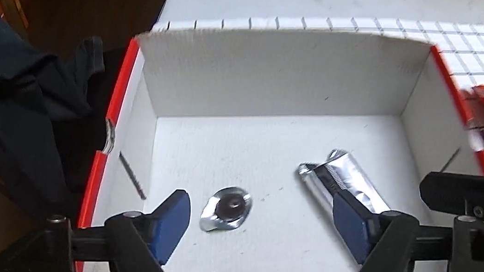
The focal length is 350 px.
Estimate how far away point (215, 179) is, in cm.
32.0
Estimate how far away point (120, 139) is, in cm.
24.0
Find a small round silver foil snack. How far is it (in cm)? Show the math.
Position in the image: (229, 207)
Opposite edges: (207, 201), (244, 220)
Span in the image = √((244 - 207)² + (220 - 201)²) = 42 px
Actual span ≈ 3.7 cm
Distance = focal length × actual span / span in the image = 350 × 3.7 / 42 = 30.8 cm
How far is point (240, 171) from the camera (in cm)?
32.6
